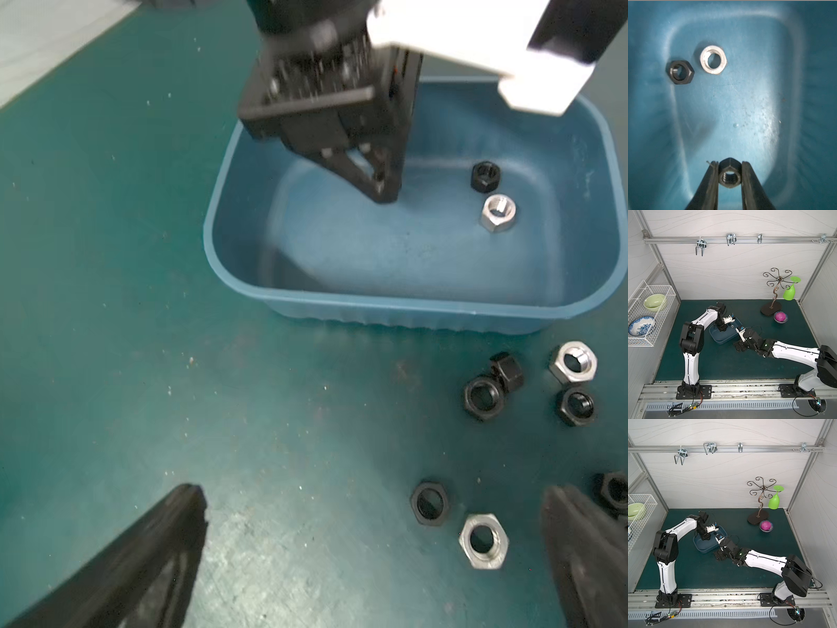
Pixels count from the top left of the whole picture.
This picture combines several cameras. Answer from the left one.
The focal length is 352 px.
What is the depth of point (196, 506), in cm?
9.3
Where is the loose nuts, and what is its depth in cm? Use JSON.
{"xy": [482, 394], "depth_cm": 23.2}
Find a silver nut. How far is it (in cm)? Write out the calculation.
Position in the image: (497, 213)
Opposite edges: (485, 227), (509, 197)
Size in the image = sqrt((509 - 485)**2 + (227 - 197)**2) = 38 px
True size ~ 3.0 cm
Distance from the camera = focal length * true size / size in the image = 352 * 3.0 / 38 = 27.8 cm
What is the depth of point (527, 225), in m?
0.28
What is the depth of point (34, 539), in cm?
22.0
